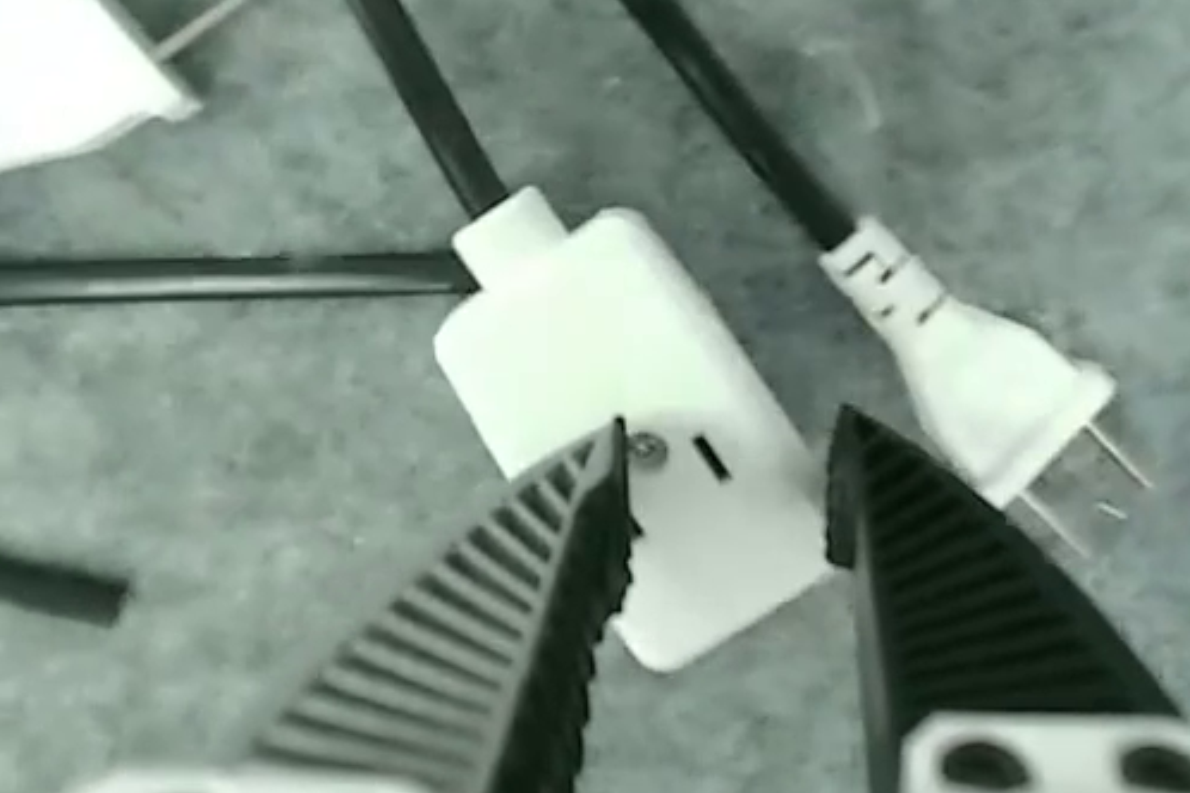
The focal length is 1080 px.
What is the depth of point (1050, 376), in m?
0.138
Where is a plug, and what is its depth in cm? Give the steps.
Location: (1002, 400)
Opposite edges: (928, 433), (1026, 328)
Apparent size = √((1026 - 928)² + (433 - 328)²) = 144 px
True size ≈ 1.8 cm
Depth = focal length × true size / apparent size = 1080 × 1.8 / 144 = 13.5 cm
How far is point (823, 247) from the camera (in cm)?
13.9
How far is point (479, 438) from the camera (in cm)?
13.7
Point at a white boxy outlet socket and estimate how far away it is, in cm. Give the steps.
Location: (586, 328)
Opposite edges: (490, 211), (760, 617)
Apparent size = √((760 - 490)² + (617 - 211)²) = 488 px
True size ≈ 5.6 cm
Depth = focal length × true size / apparent size = 1080 × 5.6 / 488 = 12.4 cm
